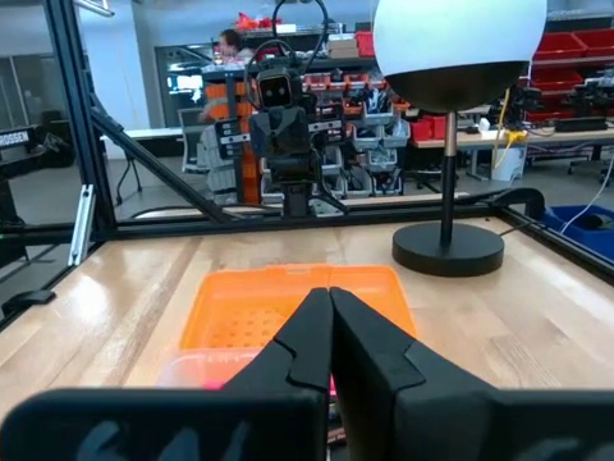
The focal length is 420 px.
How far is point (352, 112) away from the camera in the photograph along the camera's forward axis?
246.7cm

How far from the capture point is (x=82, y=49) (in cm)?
68.4

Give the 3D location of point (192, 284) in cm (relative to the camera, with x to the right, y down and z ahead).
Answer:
(-16.1, 7.6, 56.9)

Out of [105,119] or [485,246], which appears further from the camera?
[105,119]

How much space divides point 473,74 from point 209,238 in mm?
498

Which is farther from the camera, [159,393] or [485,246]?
[485,246]

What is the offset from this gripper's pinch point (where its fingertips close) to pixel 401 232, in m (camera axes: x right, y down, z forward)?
(0.141, -0.016, 0.545)

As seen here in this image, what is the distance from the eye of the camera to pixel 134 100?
470.4 cm

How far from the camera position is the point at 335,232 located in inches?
29.64

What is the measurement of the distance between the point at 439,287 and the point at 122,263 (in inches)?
19.32

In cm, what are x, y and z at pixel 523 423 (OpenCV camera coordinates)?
(1.8, 1.6, 3.5)

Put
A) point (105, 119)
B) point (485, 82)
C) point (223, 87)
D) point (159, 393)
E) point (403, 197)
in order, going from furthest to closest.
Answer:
point (223, 87) > point (403, 197) > point (105, 119) > point (485, 82) > point (159, 393)

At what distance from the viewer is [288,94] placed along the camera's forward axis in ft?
1.913

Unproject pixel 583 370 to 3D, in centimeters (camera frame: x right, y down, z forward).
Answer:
(23.5, 11.9, 35.7)

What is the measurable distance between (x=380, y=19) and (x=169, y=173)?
17.86 inches

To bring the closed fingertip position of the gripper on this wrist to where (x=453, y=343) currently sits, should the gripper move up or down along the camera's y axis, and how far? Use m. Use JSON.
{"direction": "down", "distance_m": 0.091}

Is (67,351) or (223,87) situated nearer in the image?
(67,351)

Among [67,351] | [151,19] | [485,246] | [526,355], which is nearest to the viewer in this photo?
[526,355]

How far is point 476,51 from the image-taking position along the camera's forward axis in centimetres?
46.3

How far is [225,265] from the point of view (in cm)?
62.9

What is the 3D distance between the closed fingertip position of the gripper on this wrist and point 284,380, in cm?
5.2

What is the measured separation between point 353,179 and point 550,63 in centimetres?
234.8

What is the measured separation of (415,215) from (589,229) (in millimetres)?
2509

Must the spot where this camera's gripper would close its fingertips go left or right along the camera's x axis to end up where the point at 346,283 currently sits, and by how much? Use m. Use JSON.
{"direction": "right", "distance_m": 0.040}

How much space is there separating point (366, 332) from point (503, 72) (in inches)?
19.63

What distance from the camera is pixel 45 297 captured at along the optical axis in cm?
53.7

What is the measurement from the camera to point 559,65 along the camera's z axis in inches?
142.77
